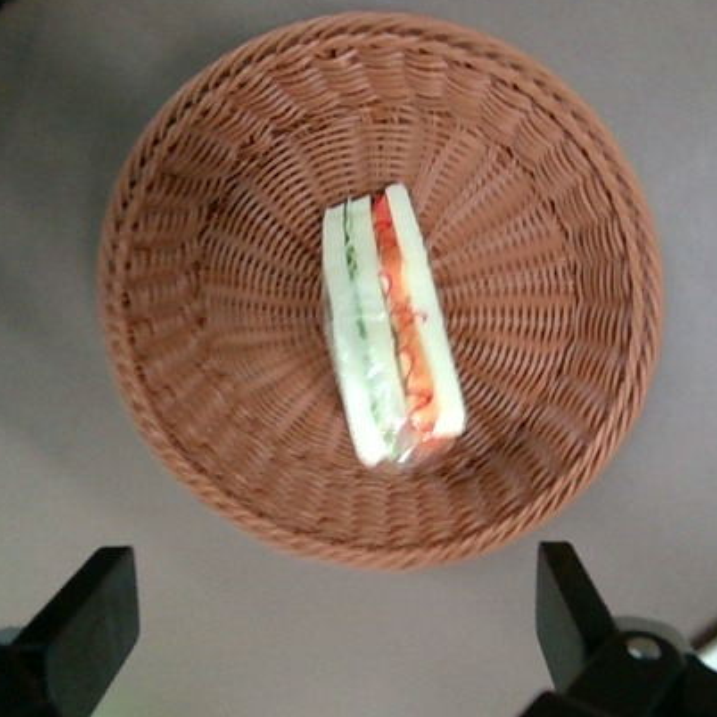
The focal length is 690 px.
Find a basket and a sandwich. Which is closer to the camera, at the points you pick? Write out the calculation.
Basket: at (206, 229), depth ≈ 39.9 cm
Sandwich: at (391, 334), depth ≈ 31.7 cm
Depths: 31.7 < 39.9
Closer: sandwich
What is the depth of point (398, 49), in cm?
33.2
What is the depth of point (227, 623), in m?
0.474
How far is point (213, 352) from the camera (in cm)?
41.6
